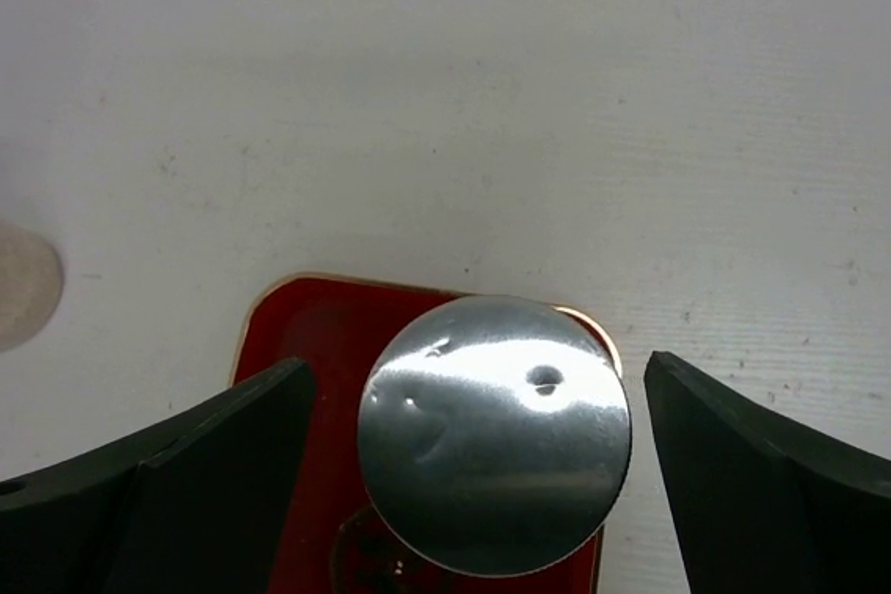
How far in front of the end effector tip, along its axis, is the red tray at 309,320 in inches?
3.7 inches.
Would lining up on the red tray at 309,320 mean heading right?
Nope.
